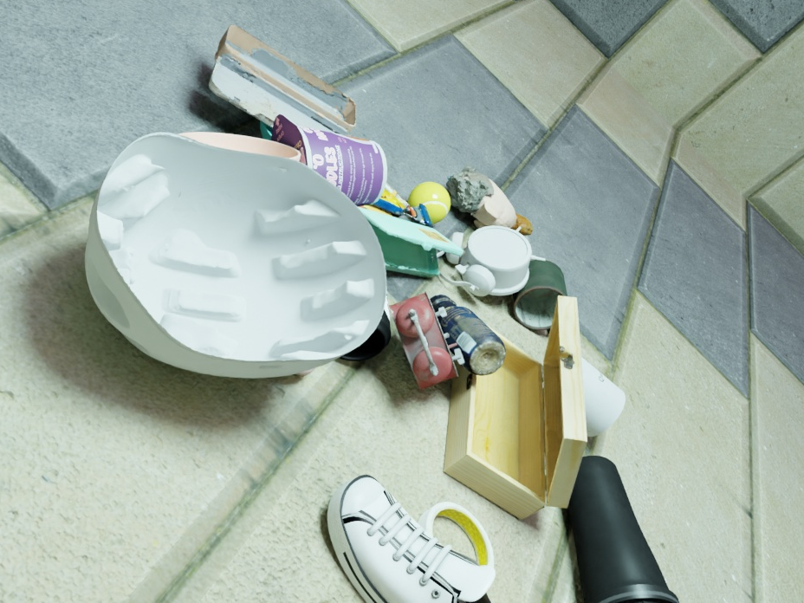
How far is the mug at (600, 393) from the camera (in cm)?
114.6
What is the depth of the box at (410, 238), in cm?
106.9
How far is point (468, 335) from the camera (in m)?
0.992
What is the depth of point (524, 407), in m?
0.924
